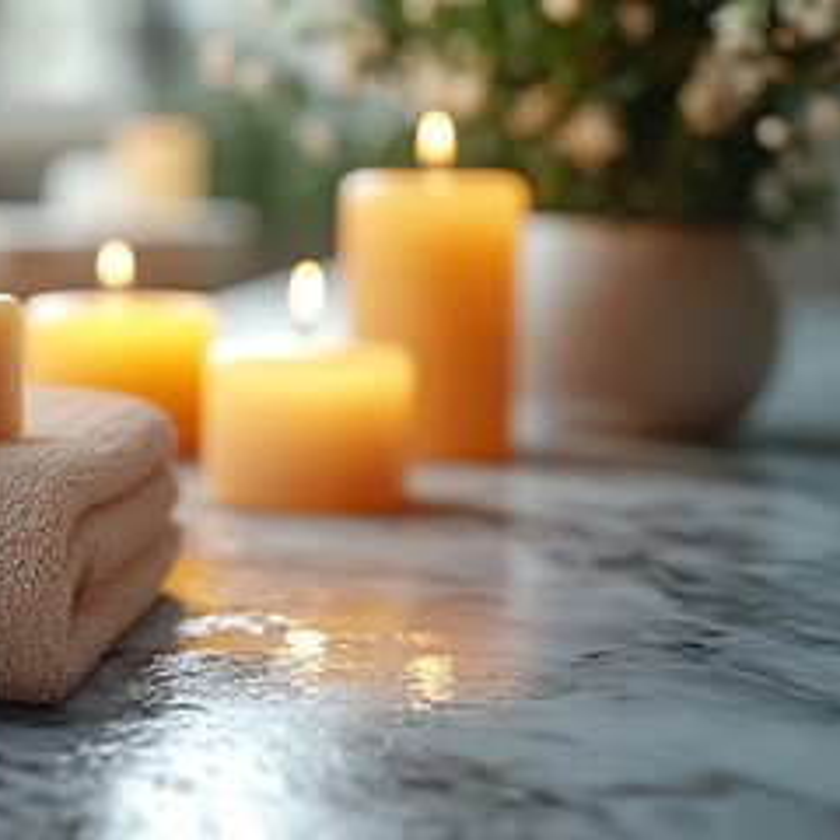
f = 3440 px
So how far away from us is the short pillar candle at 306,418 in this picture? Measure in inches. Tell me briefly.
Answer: It's 35.5 inches away.
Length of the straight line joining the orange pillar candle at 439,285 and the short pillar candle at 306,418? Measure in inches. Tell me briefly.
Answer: Estimated: 4.0 inches.
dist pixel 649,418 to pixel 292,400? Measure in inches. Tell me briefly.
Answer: roughly 7.1 inches
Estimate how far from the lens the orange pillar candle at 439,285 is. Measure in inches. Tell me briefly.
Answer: 38.7 inches.
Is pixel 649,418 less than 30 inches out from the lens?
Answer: no
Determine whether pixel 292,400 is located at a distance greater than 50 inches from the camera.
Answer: no
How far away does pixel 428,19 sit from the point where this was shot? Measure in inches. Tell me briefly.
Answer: I'd estimate 39.7 inches.
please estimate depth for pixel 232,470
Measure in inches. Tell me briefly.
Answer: 35.8 inches, roughly.
